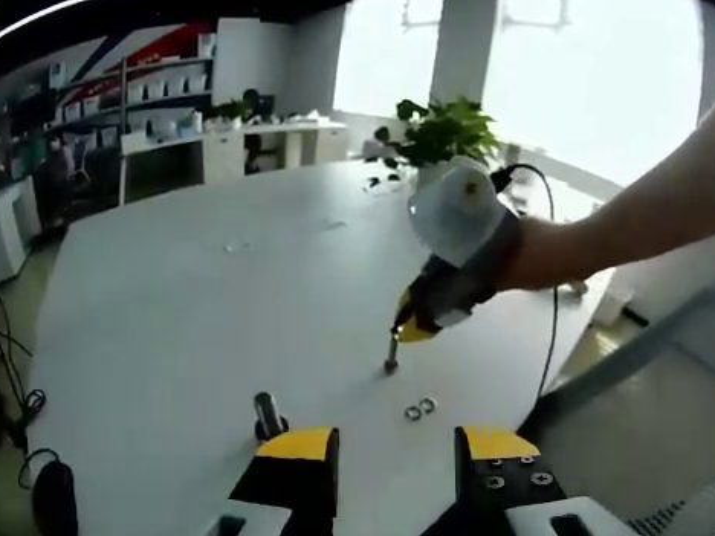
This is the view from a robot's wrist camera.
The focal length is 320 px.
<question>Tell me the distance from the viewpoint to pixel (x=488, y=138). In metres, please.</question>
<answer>0.983</answer>
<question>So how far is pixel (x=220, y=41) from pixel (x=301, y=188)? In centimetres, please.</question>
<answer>550.3</answer>
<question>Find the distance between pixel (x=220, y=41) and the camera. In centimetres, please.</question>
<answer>434.1</answer>
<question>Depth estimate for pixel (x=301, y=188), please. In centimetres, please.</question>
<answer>104.6</answer>
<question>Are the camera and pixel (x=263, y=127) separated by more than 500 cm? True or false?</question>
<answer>false</answer>
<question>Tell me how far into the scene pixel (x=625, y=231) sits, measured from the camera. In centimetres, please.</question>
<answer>18.5</answer>
